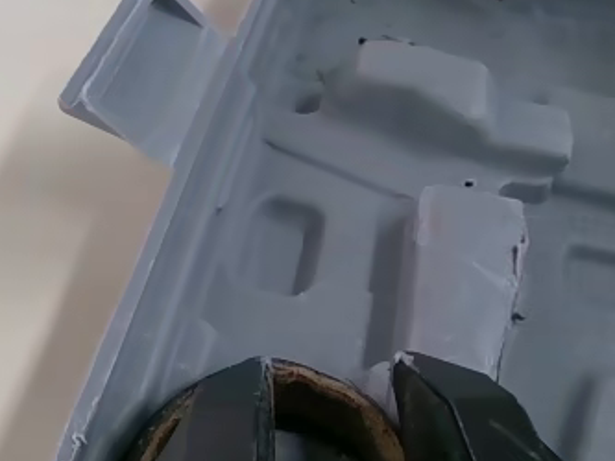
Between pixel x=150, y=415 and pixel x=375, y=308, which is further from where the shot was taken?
pixel x=375, y=308
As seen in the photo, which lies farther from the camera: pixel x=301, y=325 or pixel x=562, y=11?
pixel x=562, y=11
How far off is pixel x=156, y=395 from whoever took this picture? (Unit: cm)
approx. 10.0 cm
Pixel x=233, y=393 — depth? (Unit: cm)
approx. 8.8 cm
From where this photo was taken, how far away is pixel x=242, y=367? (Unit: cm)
approx. 9.6 cm
